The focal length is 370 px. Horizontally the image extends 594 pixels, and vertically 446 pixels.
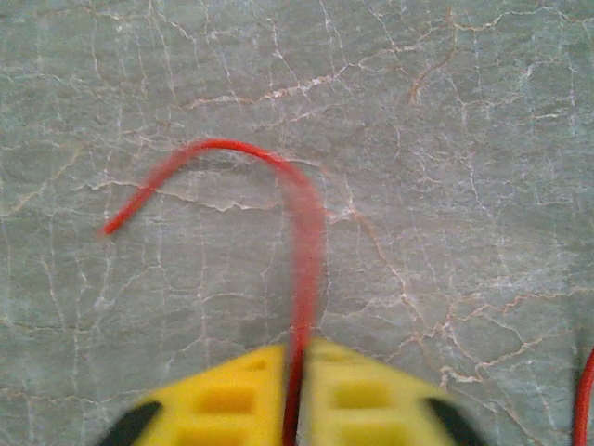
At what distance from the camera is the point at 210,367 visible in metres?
0.126

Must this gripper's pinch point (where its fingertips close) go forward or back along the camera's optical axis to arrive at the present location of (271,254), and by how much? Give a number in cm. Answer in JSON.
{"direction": "forward", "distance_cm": 3.9}

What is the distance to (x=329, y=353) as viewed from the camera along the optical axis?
0.082 metres

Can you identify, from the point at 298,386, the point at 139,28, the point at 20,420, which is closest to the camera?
the point at 298,386

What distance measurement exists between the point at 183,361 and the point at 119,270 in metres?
0.040

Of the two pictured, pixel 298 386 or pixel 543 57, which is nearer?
pixel 298 386

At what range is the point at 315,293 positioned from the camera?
13.0 cm

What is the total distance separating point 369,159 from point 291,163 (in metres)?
0.029

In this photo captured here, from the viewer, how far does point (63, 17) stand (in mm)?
149

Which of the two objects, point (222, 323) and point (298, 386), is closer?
point (298, 386)

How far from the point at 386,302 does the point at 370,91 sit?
0.081 meters

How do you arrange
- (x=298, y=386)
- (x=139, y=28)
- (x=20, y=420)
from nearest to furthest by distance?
(x=298, y=386) < (x=20, y=420) < (x=139, y=28)

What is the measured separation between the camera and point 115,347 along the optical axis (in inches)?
5.03

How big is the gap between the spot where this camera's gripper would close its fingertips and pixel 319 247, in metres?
0.048

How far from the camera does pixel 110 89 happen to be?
14.3cm

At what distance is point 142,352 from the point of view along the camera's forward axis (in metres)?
0.127

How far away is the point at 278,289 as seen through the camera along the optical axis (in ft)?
0.428

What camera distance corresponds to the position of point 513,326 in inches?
5.02

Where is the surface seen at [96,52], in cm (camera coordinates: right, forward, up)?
(-7.9, 14.6, 6.9)

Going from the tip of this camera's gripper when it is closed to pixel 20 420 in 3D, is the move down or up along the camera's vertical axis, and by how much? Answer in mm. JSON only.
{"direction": "down", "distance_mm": 33}

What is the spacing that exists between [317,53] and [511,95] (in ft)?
0.255

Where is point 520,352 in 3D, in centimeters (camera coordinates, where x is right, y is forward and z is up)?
(7.9, 12.6, -4.5)

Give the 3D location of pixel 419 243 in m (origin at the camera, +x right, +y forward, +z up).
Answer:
(0.046, 0.132, -0.007)

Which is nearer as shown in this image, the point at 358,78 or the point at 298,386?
the point at 298,386

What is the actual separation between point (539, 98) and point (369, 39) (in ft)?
0.231

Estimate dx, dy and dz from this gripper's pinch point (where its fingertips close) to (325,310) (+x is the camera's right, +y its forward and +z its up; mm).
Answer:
(10, 35, 4)

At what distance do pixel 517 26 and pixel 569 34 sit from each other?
0.067ft
